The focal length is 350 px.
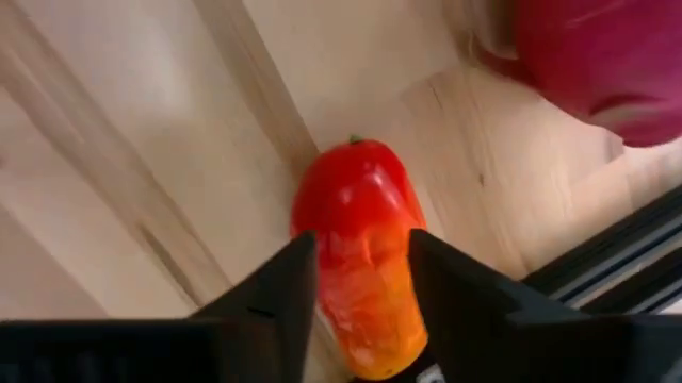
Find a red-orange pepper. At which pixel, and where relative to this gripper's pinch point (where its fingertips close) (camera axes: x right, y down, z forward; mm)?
[357, 255], offset (-4, 5, 22)

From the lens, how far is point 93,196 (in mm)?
150

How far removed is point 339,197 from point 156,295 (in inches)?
4.32

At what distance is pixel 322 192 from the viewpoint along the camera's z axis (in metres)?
0.133

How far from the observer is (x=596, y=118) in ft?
0.483

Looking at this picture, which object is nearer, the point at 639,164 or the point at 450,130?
the point at 450,130

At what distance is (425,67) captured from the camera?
0.167m

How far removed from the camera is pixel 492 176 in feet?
0.639

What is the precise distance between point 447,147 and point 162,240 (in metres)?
0.148

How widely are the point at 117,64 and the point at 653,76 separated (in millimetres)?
199

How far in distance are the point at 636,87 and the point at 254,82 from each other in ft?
0.485

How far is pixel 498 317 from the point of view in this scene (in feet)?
0.213

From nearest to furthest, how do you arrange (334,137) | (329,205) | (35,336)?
(35,336), (329,205), (334,137)

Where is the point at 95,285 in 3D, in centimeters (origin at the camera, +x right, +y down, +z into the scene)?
(-11.5, 4.3, 16.2)

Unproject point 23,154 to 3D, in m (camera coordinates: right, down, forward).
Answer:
(-0.128, -0.016, 0.140)

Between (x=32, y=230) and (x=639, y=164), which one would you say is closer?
(x=32, y=230)

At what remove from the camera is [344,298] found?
136 millimetres

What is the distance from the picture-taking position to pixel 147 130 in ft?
0.483
